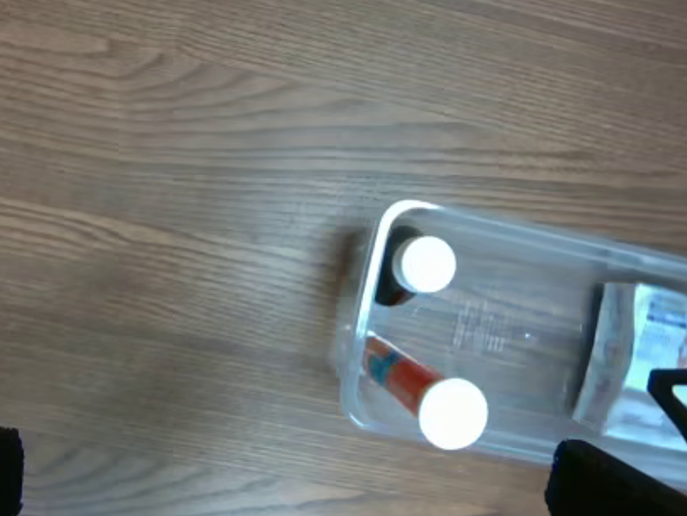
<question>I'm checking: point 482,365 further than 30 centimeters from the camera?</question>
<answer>yep</answer>
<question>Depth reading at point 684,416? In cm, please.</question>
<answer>33.3 centimeters</answer>
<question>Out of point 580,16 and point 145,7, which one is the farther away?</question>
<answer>point 580,16</answer>
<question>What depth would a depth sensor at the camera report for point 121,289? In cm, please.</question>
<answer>37.1 centimeters</answer>
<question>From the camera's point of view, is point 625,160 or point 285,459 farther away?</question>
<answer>point 625,160</answer>
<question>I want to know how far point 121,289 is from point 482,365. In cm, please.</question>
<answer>27.2 centimeters</answer>
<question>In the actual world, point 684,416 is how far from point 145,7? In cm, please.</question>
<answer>43.1 centimeters</answer>
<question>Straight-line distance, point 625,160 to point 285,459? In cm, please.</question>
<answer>34.9 centimeters</answer>
